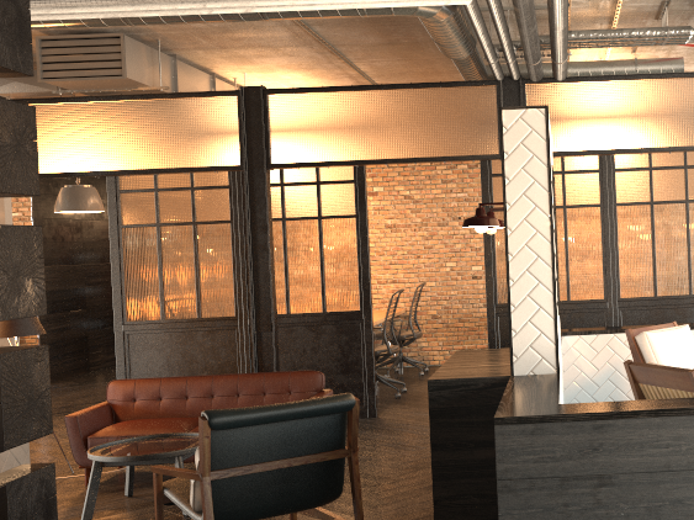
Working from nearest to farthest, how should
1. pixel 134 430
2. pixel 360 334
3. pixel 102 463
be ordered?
1. pixel 102 463
2. pixel 134 430
3. pixel 360 334

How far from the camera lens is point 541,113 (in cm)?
483

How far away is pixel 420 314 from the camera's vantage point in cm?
1283

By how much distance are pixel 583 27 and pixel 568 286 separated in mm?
2302

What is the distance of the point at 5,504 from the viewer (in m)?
3.37

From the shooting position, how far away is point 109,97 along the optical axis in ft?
27.7

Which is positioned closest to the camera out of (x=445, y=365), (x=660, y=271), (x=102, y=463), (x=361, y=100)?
(x=445, y=365)

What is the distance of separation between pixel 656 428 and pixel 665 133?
4.49 meters

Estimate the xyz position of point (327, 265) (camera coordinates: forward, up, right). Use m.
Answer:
(9.24, -0.05, -0.14)

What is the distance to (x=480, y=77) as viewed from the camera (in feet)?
27.0

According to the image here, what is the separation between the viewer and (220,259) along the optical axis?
31.0 feet

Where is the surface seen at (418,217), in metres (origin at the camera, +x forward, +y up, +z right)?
(12.82, 0.53, 0.89)

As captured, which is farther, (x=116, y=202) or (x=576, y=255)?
(x=116, y=202)

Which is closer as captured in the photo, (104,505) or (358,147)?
(104,505)

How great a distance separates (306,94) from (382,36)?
0.73 m

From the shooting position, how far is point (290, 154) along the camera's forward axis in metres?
8.21

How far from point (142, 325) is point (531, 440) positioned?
631 cm

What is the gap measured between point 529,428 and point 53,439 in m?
6.54

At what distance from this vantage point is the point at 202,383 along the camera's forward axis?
763 cm

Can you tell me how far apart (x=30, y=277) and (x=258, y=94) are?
4863mm

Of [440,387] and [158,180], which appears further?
[158,180]

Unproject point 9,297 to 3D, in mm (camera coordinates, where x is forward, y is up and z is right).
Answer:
(3455, -114, -984)

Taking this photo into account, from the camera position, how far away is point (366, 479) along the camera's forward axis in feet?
21.9
